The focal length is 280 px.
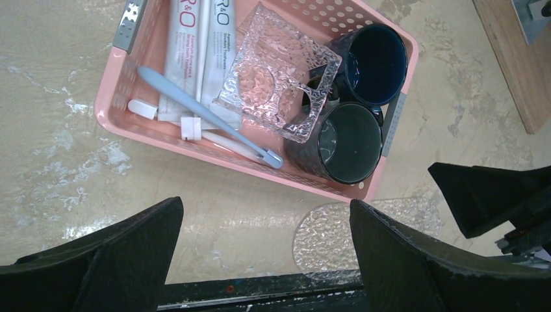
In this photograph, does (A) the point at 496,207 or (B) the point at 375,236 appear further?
(A) the point at 496,207

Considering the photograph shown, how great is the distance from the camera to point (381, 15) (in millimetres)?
309

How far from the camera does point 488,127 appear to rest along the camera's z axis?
0.54m

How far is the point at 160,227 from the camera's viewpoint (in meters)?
0.12

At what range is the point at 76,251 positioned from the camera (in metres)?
0.08

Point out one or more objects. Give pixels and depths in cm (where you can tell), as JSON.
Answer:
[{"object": "pink basket", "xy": [107, 107], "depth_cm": 21.7}, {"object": "white toothbrush", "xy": [224, 142], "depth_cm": 33.8}, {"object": "light blue toothbrush", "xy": [208, 117], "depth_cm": 30.4}, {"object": "clear square glass holder", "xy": [279, 71]}]

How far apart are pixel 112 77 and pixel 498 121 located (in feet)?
2.14

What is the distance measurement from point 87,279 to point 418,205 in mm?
509

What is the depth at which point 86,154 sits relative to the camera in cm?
28.7

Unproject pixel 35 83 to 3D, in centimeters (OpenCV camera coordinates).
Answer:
(-23.2, -7.0, 26.4)

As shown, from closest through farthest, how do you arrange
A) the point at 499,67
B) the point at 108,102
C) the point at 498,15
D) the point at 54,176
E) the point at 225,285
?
the point at 108,102 → the point at 54,176 → the point at 225,285 → the point at 498,15 → the point at 499,67

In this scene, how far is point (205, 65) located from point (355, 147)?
20.0 cm

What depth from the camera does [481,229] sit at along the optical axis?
0.23 metres

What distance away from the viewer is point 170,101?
306mm

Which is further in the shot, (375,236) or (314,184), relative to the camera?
(314,184)

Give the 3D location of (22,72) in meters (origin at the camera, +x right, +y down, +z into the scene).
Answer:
(-0.240, -0.079, 0.260)

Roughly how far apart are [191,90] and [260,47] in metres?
0.09

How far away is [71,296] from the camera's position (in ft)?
0.23
